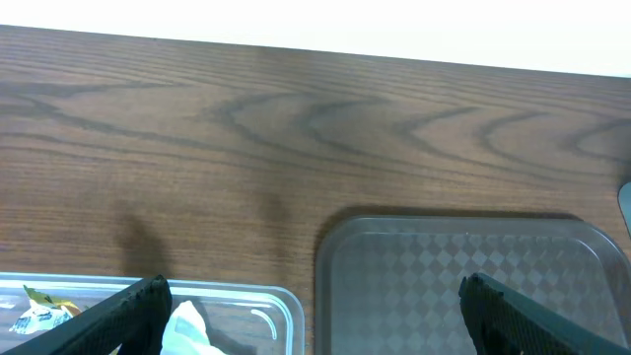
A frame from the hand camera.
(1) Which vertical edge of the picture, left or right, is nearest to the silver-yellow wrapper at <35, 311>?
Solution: Left.
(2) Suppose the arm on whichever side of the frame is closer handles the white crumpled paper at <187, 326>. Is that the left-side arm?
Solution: Yes.
